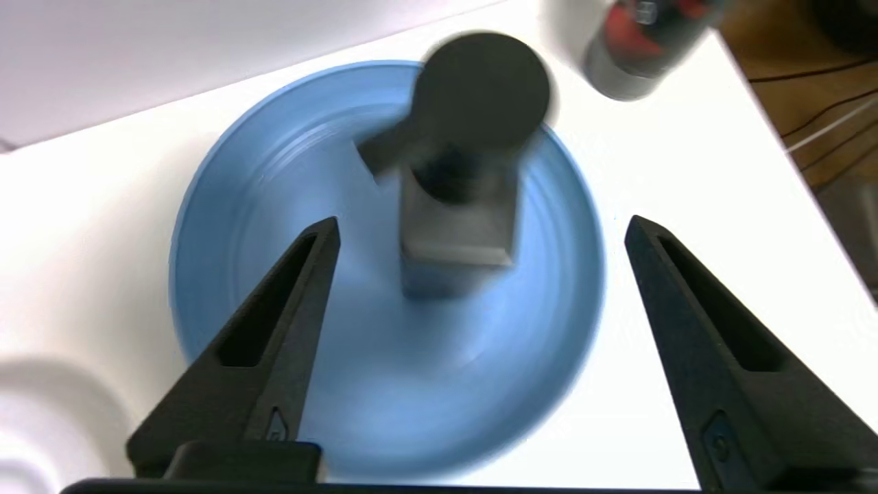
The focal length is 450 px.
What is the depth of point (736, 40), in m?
1.166
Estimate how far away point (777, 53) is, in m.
1.165
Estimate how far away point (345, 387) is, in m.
0.217
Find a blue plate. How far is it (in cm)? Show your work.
Pixel: (443, 374)
Opposite edges: (231, 127), (556, 403)
Size in pixels = sqrt((556 - 231)**2 + (403 - 127)**2) = 426 px
Physical size ~ 20.6 cm
Depth = focal length * physical size / size in pixels = 450 * 20.6 / 426 = 21.8 cm
